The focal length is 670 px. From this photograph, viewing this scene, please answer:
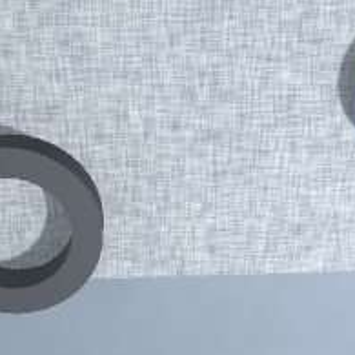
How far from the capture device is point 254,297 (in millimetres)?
464

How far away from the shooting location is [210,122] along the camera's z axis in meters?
0.41

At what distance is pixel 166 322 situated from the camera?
46.6cm

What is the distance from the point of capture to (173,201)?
16.89 inches
